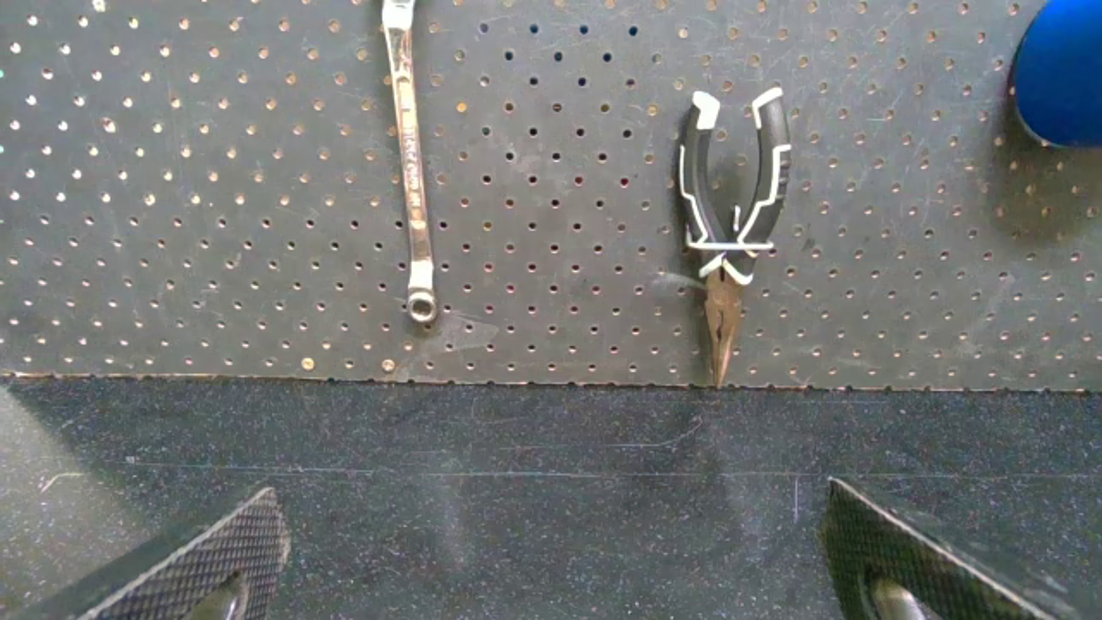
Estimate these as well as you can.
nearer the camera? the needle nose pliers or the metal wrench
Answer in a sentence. Comparing the needle nose pliers with the metal wrench, the nearer to the camera is the needle nose pliers.
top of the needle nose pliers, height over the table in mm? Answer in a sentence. The top of the needle nose pliers is 177 mm above the table.
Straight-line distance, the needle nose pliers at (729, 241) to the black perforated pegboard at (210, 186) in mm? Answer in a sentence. Measured in 3D, the distance from the needle nose pliers at (729, 241) to the black perforated pegboard at (210, 186) is 293 mm.
